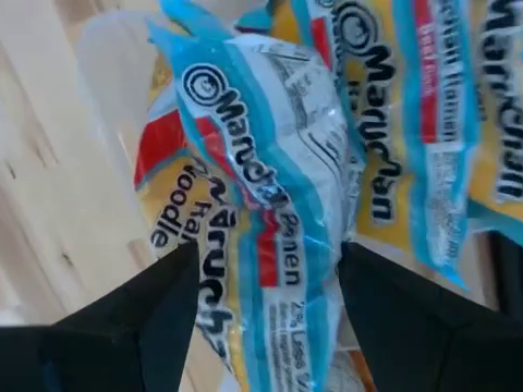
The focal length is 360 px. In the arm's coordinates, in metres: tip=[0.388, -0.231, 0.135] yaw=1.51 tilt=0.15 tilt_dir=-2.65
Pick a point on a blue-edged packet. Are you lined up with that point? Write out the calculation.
Blue-edged packet: at (262, 185)
Going straight down, the gripper lands at: (274, 257)
Offset right in the picture ≈ -0.004 m
Offset up in the picture ≈ 0.023 m
Picture right, in the arm's axes = (cos(yaw), sin(yaw)) = (cos(1.51), sin(1.51)) = (0.061, 0.998)
Picture up, in the arm's axes = (-sin(yaw), cos(yaw)) = (-0.998, 0.061)
Move = offset right * picture right + offset up * picture up = -0.004 * (0.061, 0.998) + 0.023 * (-0.998, 0.061) = (-0.023, -0.003) m
Target = tip + move = (0.388, -0.231) + (-0.023, -0.003) = (0.365, -0.234) m
Length of the move = sqrt((-0.023)^2 + (-0.003)^2) = 0.023 m
Lined up (within 0.02 m)? 0.023 >= 0.02, so no
